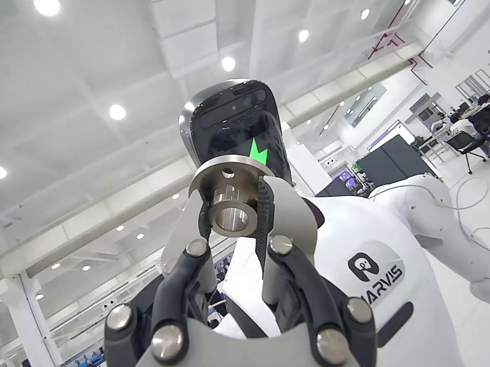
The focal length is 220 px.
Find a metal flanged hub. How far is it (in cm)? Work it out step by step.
Pixel: (228, 178)
Edges: (214, 231), (240, 155)
Apparent span = √((240 − 214)² + (231 − 155)²) = 80 px
Real span ≈ 4.9 cm
Depth = focal length × real span ÷ apparent span = 220 × 4.9 ÷ 80 = 13.5 cm
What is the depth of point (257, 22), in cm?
356.4
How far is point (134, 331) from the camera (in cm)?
6.5
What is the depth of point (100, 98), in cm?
324.1
